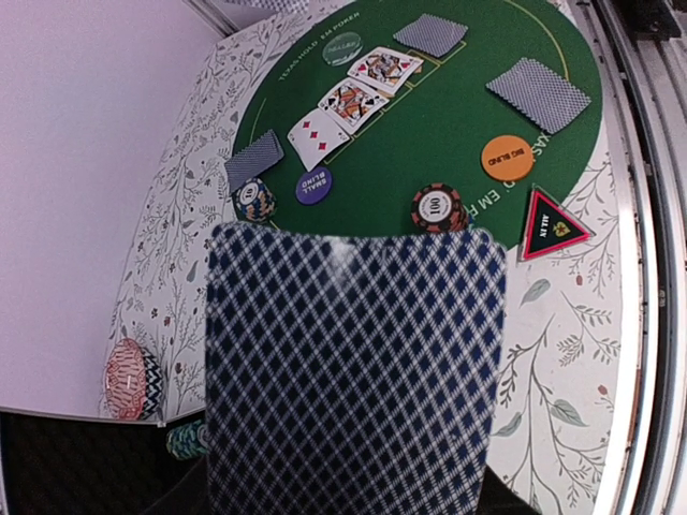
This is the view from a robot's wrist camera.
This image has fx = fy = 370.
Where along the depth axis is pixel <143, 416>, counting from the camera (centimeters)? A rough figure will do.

37 centimeters.

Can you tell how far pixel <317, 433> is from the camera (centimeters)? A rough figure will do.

6 centimeters.

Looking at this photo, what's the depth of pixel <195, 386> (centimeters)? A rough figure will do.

41 centimeters.

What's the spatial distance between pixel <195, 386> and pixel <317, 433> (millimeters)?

408 millimeters.

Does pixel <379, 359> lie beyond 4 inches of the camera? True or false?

False.

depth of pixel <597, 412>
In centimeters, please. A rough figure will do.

21 centimeters.

